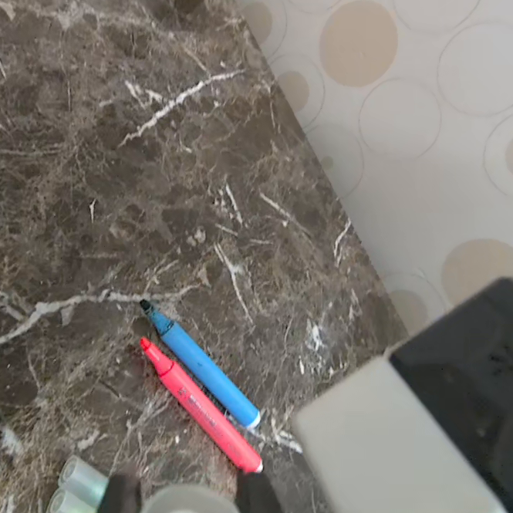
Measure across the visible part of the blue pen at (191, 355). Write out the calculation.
Actual size ~ 12.1 cm
Opposite edges: (141, 300), (256, 425)
Size in pixels = sqrt((256 - 141)**2 + (425 - 300)**2) = 170 px
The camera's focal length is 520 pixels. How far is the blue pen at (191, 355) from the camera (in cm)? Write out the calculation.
Distance = focal length * actual size / size in pixels = 520 * 12.1 / 170 = 37.0 cm
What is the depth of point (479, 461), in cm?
7.1
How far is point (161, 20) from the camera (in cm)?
54.4
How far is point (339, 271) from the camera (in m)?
0.592
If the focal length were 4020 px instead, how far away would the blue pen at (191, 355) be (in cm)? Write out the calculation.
Distance = focal length * actual size / size in pixels = 4020 * 12.1 / 170 = 286.1 cm
